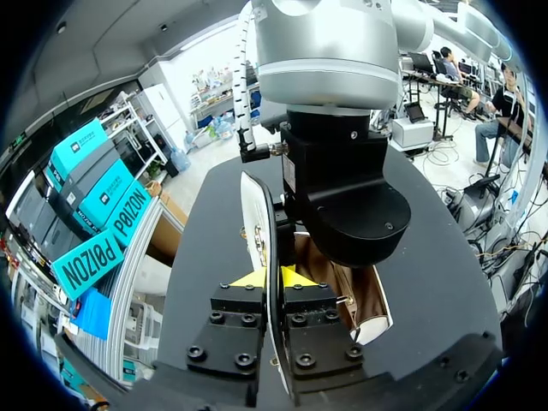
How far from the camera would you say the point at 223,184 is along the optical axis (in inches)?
24.81

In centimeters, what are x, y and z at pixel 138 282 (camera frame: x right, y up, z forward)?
(-86.2, -50.3, 83.3)

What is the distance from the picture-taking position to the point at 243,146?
0.385ft

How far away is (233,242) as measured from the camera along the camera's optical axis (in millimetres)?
418

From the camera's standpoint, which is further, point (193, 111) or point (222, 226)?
point (193, 111)

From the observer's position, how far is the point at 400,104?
1343 millimetres

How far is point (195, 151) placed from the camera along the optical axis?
370.5 cm

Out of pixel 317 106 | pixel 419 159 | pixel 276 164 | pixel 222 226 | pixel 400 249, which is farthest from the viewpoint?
pixel 419 159

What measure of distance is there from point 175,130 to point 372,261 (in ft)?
13.787

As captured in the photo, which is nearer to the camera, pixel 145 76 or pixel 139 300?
pixel 139 300

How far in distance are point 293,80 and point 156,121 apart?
3889 mm

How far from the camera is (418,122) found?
120.4 cm

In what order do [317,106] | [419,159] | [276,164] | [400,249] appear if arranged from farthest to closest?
[419,159] → [276,164] → [400,249] → [317,106]

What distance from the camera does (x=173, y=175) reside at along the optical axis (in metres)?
3.135

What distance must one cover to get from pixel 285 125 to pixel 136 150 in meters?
3.397

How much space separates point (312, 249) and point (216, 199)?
395 mm

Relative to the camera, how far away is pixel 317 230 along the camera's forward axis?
0.111 metres

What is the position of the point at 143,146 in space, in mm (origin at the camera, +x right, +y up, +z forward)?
(-2391, 1050, 2580)

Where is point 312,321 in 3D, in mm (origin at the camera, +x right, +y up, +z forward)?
(17, -51, 66)

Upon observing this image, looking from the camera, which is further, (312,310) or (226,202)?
(226,202)

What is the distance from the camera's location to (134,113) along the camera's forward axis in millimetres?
2240

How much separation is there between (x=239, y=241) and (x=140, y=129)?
11.405ft

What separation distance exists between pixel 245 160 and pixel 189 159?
3.853 metres
